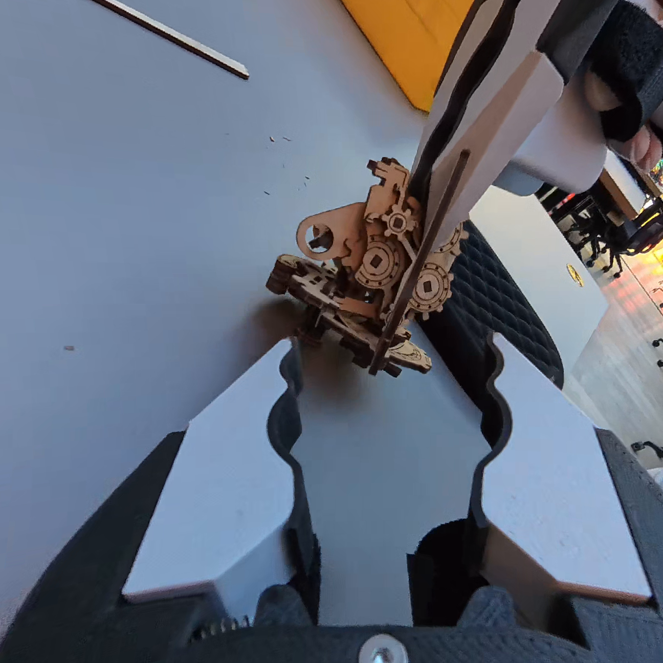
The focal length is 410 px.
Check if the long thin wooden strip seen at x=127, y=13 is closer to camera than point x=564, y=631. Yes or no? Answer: no
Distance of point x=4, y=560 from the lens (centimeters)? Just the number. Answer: 10.0
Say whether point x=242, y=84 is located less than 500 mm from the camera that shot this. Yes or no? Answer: yes
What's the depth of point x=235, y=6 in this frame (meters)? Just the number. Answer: 0.314
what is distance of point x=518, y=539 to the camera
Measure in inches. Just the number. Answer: 2.4
